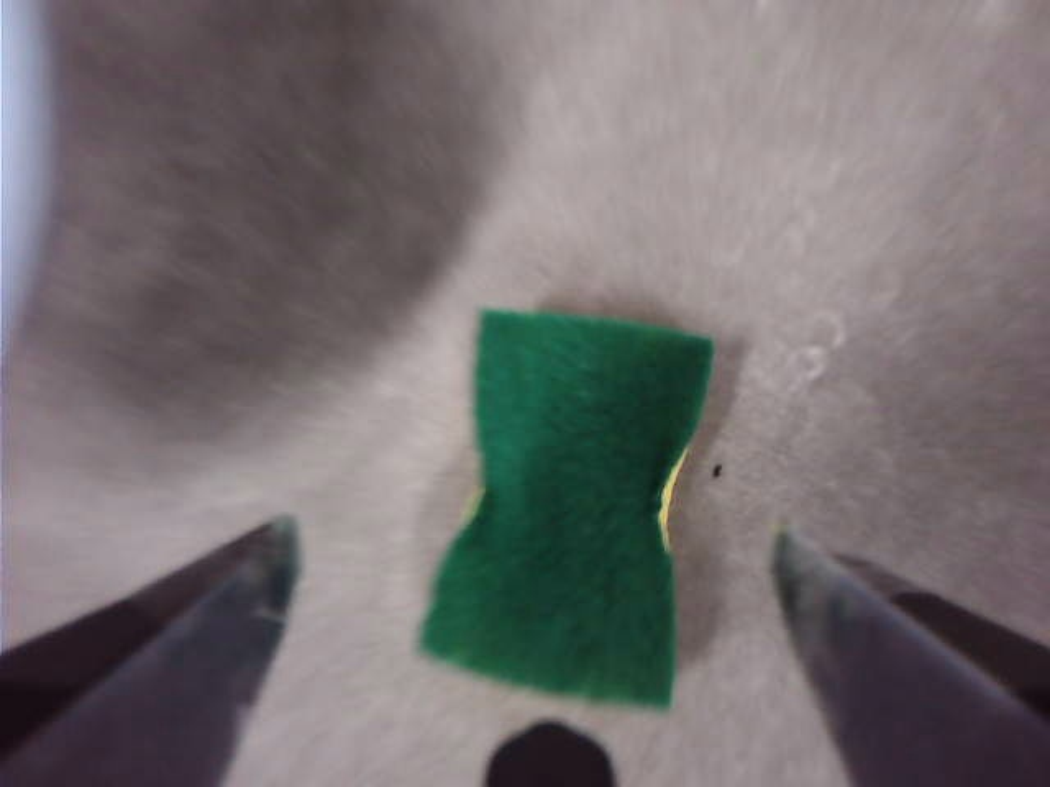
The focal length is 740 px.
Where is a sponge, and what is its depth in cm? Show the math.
Location: (575, 510)
Endpoints: (541, 689), (603, 319)
Apparent size = √((603 − 541)² + (689 − 319)²) = 375 px
Real size ≈ 10.1 cm
Distance from the camera = focal length × real size ÷ apparent size = 740 × 10.1 ÷ 375 = 19.9 cm
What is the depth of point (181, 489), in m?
0.241
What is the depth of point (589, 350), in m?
0.204
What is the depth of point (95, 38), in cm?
28.0
